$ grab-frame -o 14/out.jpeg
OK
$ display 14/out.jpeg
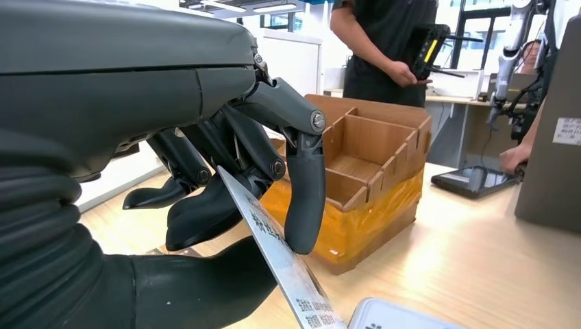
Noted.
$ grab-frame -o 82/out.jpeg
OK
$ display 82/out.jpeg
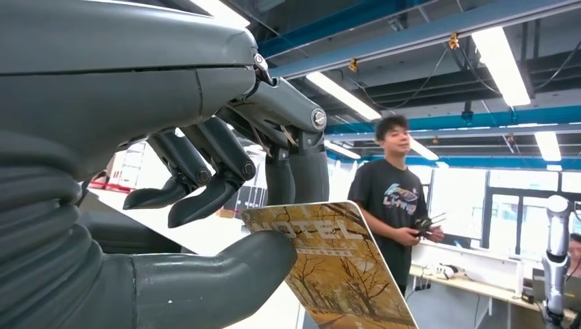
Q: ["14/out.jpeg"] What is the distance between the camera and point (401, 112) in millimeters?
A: ~332 millimetres
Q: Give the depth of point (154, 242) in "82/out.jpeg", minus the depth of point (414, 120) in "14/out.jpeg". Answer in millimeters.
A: 321 millimetres
